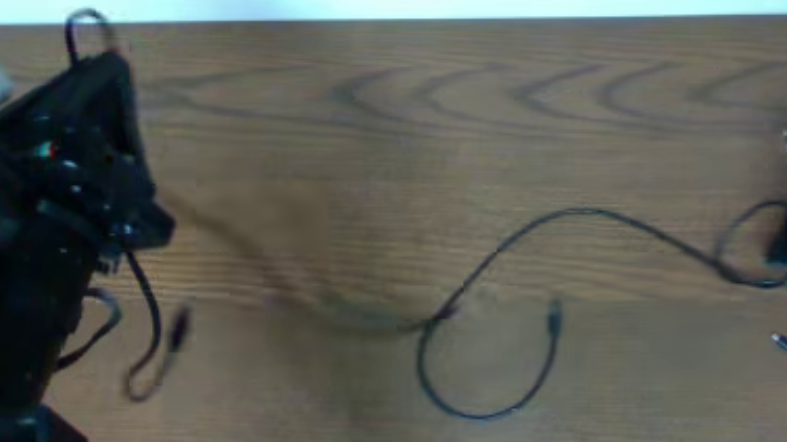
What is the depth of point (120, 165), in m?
0.47
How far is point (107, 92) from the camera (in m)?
0.49
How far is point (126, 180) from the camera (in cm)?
46.3
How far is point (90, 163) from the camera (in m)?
0.41
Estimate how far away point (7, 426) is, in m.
0.38
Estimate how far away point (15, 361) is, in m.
0.40
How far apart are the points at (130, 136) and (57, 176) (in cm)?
7.3
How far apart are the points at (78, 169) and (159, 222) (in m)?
0.05
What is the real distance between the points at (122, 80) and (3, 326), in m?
0.16
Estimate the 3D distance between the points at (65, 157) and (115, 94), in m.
0.09
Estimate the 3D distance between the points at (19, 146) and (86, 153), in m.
0.04
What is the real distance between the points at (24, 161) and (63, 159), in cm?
2.6
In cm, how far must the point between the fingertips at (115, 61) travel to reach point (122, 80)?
1.5
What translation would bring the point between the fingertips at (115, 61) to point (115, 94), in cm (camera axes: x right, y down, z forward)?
0.3, 1.9, -0.6
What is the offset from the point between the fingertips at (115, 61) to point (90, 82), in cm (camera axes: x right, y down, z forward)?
0.1, 2.0, -3.0
